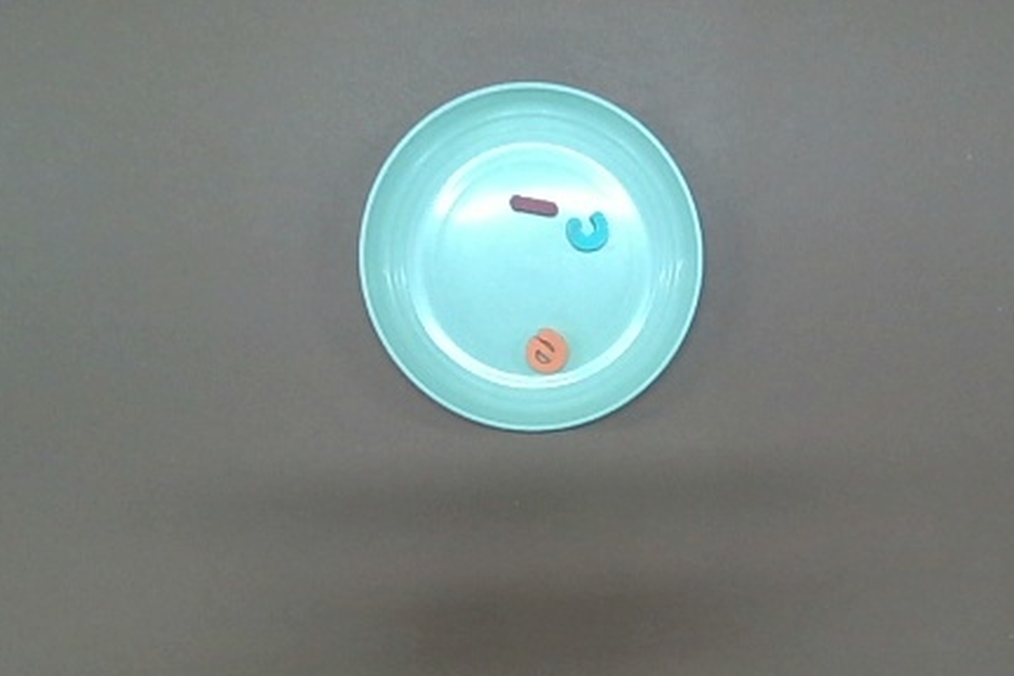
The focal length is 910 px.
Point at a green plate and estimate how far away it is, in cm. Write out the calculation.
Position in the image: (472, 268)
Edge pixels: (409, 134), (653, 378)
Apparent size = sqrt((653 - 409)**2 + (378 - 134)**2) = 345 px
Physical size ~ 19.7 cm
Depth = focal length * physical size / apparent size = 910 * 19.7 / 345 = 52.0 cm
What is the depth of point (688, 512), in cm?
57.5
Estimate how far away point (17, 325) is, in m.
0.54
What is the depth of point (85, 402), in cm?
54.9
